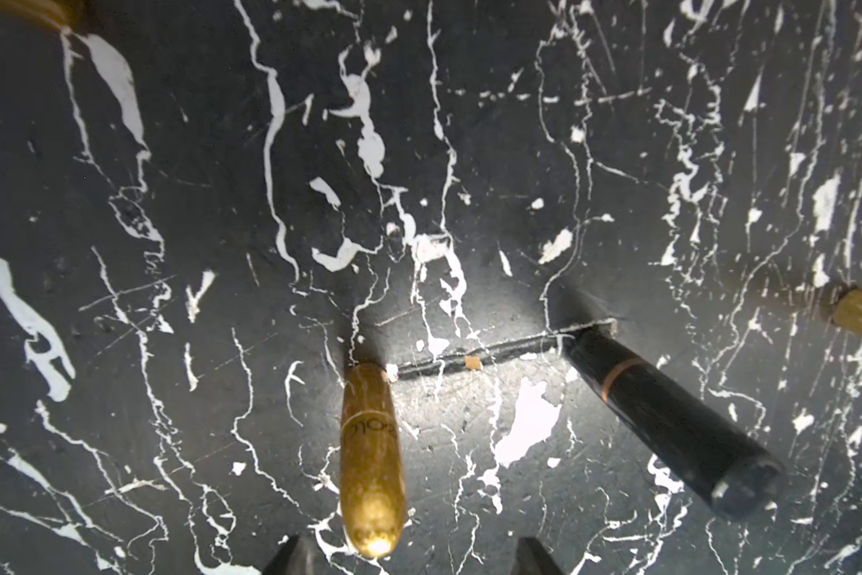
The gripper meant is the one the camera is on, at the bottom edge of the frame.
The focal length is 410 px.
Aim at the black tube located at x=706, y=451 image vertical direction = up
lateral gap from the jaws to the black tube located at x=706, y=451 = right: 74 millimeters
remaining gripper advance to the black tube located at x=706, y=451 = 18 millimeters
